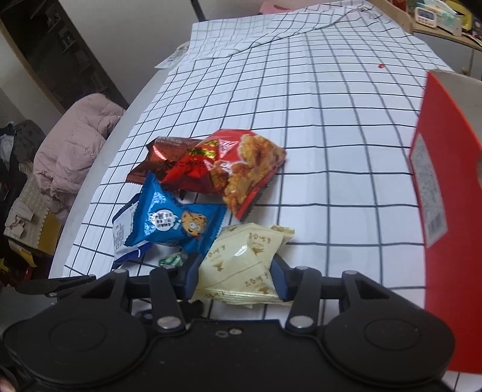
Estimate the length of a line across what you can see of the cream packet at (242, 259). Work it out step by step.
Physical size ≈ 5.2 cm
Endpoints: (237, 305), (247, 223)
Apparent size = √((247 − 237)² + (305 − 223)²) = 83 px
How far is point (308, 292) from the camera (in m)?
0.07
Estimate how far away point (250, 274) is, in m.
0.13
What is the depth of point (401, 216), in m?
0.17
